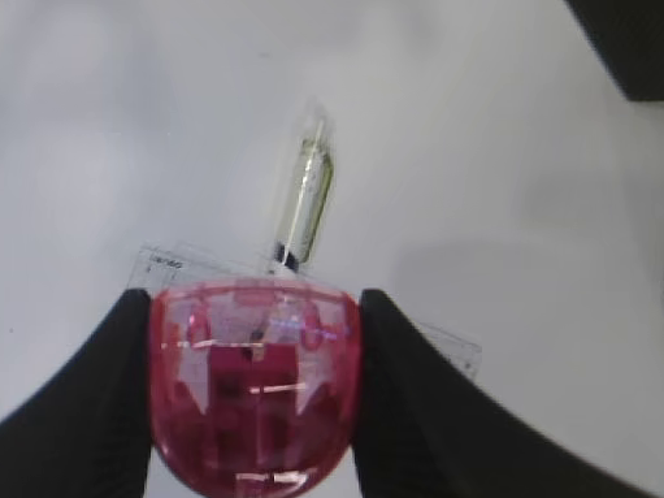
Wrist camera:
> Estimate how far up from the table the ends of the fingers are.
The fingertips are 5.7 in off the table.
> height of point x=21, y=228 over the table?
Relative to the table, the height of point x=21, y=228 is 0.0 in.
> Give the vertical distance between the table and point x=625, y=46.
Measured up from the table, point x=625, y=46 is at 0.7 in.
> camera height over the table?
The camera is 10.3 in above the table.
